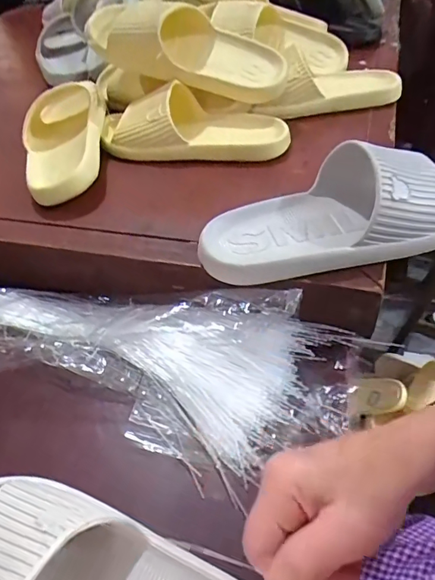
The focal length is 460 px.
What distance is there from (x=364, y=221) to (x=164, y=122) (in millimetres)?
266

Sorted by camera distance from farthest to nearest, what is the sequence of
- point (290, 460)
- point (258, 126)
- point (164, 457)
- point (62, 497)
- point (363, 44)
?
point (363, 44) → point (258, 126) → point (164, 457) → point (62, 497) → point (290, 460)

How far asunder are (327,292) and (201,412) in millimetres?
149

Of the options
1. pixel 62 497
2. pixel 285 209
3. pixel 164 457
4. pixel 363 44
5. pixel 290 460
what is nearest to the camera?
pixel 290 460

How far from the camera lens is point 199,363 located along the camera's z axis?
1.358ft

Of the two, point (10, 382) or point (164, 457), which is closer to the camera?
point (164, 457)

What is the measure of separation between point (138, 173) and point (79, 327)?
8.13 inches

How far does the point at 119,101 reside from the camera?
25.89 inches

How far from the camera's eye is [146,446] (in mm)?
384

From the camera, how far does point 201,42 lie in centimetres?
58.7

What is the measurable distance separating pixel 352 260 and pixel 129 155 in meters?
0.323

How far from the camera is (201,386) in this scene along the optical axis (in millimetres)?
403

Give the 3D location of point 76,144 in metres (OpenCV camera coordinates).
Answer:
(-0.165, -0.171, 0.543)

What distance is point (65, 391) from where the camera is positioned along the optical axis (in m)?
0.426

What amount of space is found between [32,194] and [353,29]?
27.73 inches

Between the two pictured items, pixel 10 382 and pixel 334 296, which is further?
pixel 10 382

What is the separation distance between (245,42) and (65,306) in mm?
407

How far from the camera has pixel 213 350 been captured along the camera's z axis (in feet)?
1.359

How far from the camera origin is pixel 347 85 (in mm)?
645

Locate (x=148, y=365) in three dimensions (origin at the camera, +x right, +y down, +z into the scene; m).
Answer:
(-0.064, 0.069, 0.426)

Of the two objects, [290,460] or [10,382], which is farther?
[10,382]

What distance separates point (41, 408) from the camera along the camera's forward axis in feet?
1.374

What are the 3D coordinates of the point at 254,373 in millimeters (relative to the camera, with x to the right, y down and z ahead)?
(32, 73, 401)
